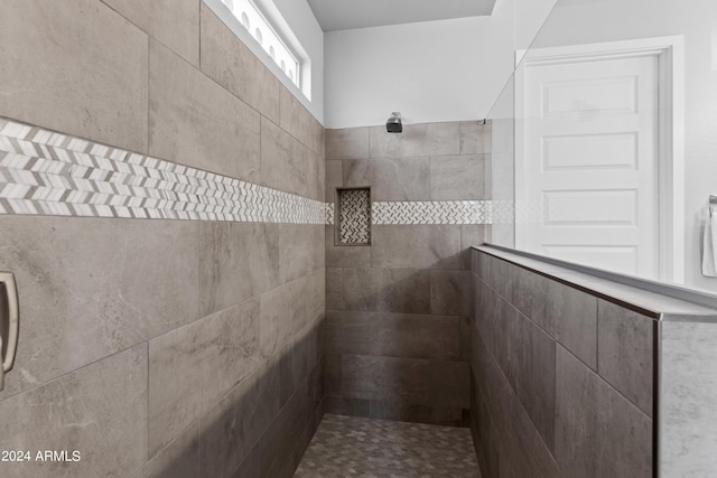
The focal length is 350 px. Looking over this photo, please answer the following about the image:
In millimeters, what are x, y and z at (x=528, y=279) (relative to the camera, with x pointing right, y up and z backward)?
(513, -122, -1052)

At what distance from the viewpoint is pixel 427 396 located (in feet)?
8.07

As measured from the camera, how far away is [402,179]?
8.11ft

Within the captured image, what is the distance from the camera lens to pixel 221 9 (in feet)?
3.94

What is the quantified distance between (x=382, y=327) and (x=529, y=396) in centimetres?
153

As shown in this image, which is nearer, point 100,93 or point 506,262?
point 100,93

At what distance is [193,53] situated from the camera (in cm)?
105

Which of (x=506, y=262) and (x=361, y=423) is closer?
(x=506, y=262)

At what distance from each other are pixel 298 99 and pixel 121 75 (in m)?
1.31

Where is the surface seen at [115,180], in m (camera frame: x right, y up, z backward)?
(-0.54, 0.13, -0.78)

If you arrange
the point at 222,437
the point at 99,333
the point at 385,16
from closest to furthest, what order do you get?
the point at 99,333 < the point at 222,437 < the point at 385,16

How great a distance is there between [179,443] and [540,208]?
1361 mm

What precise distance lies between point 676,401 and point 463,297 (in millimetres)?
1975

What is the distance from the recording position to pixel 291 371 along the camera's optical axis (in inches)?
74.4

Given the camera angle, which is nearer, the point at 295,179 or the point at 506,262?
the point at 506,262

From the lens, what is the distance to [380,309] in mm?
2510

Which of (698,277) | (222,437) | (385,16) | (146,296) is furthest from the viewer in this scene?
(385,16)

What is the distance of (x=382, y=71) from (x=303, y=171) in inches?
41.5

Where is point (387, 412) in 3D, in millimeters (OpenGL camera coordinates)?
(205, -1243, -2492)

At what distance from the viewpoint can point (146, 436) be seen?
2.84 feet

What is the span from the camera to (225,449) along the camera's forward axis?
3.99 ft

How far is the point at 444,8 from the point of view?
2.31 metres

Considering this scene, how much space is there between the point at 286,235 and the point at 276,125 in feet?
1.79
